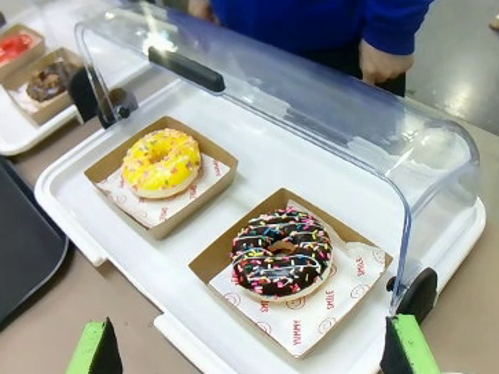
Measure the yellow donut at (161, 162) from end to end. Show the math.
True size: about 9.4 cm
Opposite edges: (122, 173), (200, 154)
Apparent size = sqrt((200 - 122)^2 + (173 - 154)^2) = 80 px
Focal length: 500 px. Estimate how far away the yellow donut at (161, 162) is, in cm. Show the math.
Distance from the camera = focal length * true size / apparent size = 500 * 9.4 / 80 = 58.8 cm
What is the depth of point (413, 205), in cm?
30.8
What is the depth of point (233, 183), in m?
0.562
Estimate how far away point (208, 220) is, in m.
0.527
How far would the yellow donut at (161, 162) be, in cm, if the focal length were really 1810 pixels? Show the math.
Distance from the camera = focal length * true size / apparent size = 1810 * 9.4 / 80 = 212.7 cm
